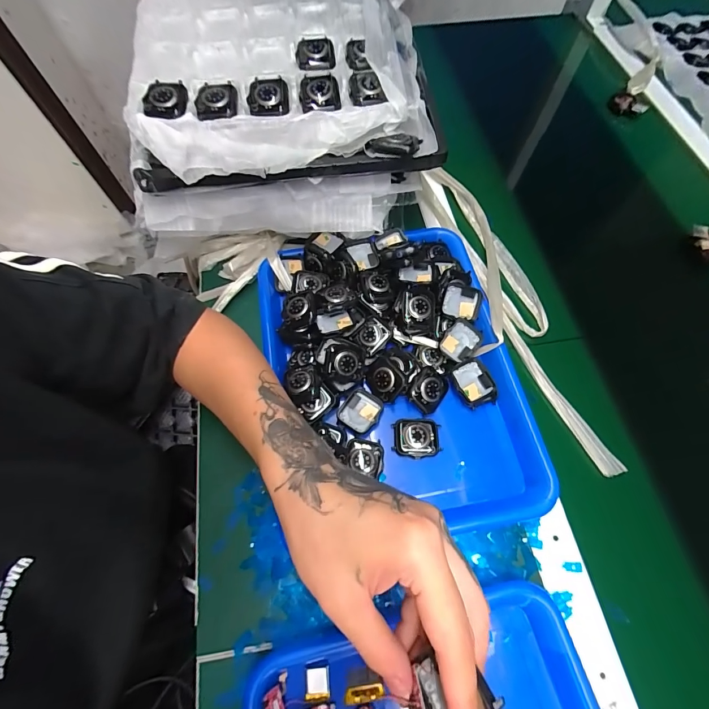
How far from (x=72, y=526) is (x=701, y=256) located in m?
0.719

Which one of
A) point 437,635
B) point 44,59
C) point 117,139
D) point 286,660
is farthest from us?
point 117,139

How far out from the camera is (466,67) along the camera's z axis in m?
0.776

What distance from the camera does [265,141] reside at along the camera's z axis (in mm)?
343

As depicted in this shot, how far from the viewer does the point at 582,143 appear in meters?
0.918

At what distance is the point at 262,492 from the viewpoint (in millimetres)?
348

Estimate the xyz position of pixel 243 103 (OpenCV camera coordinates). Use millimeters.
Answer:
(-109, -245, 347)

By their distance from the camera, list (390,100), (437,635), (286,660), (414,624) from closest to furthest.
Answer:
(437,635), (414,624), (286,660), (390,100)

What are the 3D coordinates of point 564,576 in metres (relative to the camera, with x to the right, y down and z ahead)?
(0.184, 0.195, 0.311)

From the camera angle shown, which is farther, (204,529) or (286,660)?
(204,529)

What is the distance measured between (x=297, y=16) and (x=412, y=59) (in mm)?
137

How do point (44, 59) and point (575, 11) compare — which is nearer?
point (575, 11)

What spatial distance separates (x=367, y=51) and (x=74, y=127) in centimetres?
119.4

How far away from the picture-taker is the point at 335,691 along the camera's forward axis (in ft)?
0.910

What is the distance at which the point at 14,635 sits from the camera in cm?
21.0

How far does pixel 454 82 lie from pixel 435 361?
75.7 cm

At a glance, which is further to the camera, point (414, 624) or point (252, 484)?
point (252, 484)

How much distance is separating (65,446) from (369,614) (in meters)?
0.237

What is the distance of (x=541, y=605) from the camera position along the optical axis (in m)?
0.279

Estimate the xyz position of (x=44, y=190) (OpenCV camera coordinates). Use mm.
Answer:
(-889, -469, 1017)

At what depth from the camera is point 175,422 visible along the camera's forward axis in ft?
2.856

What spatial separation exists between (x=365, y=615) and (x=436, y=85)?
986 millimetres

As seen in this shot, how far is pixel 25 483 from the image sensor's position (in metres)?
0.227
